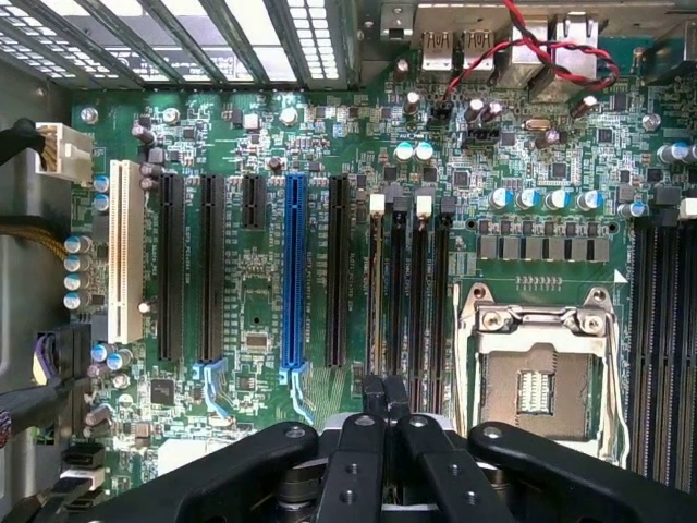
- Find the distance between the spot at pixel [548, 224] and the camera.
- 0.201 m
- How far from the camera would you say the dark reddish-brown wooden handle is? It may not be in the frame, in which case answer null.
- null
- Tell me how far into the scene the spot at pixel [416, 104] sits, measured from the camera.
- 0.195 m
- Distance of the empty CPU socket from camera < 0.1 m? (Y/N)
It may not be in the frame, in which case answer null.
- N
